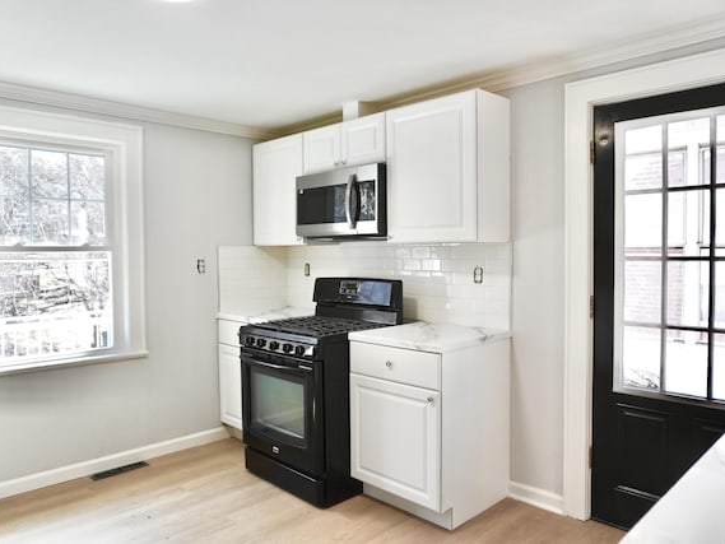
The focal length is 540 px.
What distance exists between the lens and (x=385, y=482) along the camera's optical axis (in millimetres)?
2824

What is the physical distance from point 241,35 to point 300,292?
227cm

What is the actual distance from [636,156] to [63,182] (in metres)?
3.23

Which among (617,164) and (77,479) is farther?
(77,479)

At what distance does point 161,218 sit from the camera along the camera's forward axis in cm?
369

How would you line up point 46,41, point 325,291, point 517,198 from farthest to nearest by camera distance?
1. point 325,291
2. point 517,198
3. point 46,41

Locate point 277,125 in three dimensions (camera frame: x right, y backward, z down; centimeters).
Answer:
(-64, -408, -110)

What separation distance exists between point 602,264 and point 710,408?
775 millimetres

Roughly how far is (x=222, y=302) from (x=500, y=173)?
2240mm

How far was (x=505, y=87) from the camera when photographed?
2.95 meters

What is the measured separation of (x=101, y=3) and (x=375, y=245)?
212cm

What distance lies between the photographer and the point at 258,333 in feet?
10.9

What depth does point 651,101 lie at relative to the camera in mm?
2483

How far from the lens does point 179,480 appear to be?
10.8ft

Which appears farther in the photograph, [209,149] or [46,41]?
[209,149]

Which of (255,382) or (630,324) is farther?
(255,382)

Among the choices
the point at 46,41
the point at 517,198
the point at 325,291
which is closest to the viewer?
the point at 46,41

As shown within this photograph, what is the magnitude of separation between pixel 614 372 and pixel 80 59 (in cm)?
300

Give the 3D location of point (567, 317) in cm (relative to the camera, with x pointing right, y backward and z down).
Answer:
(104, -274, 23)

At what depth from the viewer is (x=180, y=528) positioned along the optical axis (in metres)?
2.72

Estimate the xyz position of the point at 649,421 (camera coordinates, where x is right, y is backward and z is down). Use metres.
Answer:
(1.33, -2.52, 0.69)

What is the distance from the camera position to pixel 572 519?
2733 mm

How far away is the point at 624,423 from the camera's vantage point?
8.54 feet
